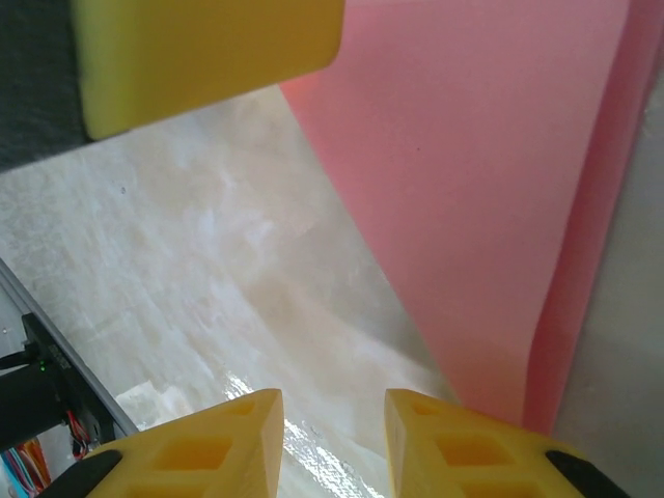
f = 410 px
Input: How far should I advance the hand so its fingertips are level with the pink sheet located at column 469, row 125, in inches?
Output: 0.3 inches ahead.
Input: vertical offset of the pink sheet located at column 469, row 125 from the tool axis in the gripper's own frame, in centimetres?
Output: You'd move 6.1 centimetres up.
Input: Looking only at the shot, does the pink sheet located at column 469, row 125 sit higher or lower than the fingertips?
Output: In the shot, the pink sheet located at column 469, row 125 appears higher than the fingertips.
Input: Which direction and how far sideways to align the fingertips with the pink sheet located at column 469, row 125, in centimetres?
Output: 2.4 centimetres to the right, approximately.
